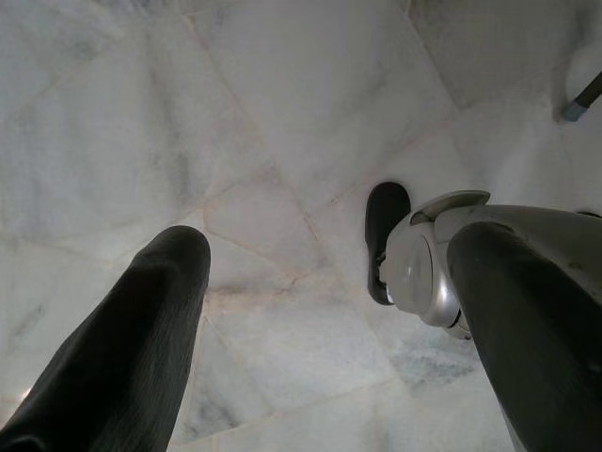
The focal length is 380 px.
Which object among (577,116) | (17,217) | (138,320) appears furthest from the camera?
(17,217)

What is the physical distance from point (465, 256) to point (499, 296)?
2.1 cm

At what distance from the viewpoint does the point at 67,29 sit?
0.606m

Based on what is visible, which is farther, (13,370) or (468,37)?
(13,370)

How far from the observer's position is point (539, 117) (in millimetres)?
559

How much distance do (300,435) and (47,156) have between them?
639 mm

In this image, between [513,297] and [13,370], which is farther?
[13,370]

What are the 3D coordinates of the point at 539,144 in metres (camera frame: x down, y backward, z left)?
(-0.120, -0.563, -0.350)

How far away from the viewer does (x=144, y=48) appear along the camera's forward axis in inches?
23.50

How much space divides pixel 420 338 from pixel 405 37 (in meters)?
0.465

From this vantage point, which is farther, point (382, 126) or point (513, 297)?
point (382, 126)

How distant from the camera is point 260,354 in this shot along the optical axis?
64.1 centimetres

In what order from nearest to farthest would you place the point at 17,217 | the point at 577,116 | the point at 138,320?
the point at 138,320
the point at 577,116
the point at 17,217

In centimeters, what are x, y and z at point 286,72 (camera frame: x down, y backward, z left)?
(-23.3, -58.1, 2.7)

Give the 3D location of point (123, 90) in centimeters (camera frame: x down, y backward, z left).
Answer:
(-21.6, -60.9, 28.9)

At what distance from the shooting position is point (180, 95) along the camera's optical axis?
1.972ft

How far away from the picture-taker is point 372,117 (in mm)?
578

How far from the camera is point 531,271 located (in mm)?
74

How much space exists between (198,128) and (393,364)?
1.623ft

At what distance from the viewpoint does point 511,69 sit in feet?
1.843

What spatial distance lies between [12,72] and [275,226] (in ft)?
1.652

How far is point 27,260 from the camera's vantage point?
26.26 inches

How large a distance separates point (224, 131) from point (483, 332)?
1.866ft
